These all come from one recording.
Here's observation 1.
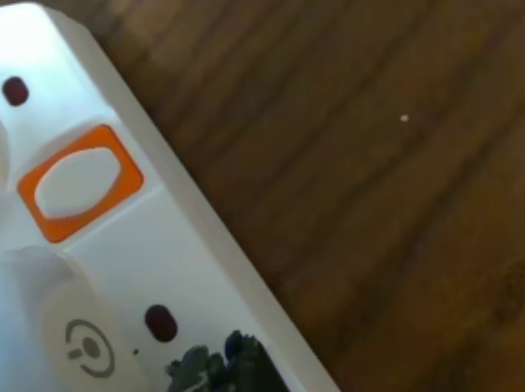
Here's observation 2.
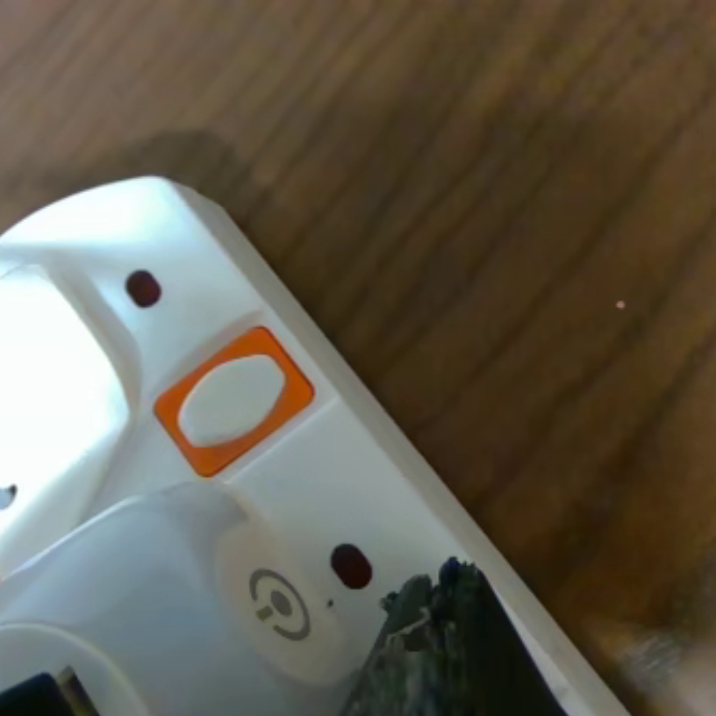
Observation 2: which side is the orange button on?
Left
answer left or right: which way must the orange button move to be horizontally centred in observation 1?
Right
